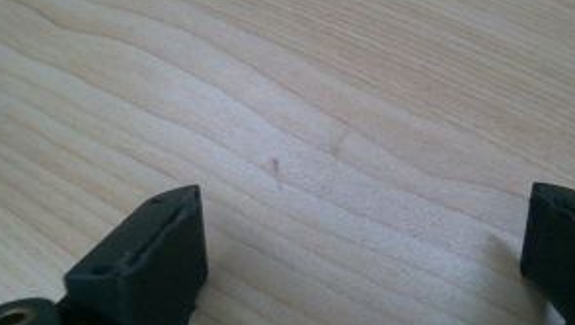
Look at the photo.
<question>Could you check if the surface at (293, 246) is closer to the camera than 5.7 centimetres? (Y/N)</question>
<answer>N</answer>
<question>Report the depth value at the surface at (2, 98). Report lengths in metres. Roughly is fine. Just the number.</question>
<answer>0.14</answer>
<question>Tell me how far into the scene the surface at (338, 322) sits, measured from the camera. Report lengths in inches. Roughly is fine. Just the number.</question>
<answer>4</answer>
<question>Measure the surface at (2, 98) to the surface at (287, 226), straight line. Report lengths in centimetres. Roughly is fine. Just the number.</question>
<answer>10</answer>
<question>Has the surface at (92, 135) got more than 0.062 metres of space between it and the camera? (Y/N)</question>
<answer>Y</answer>
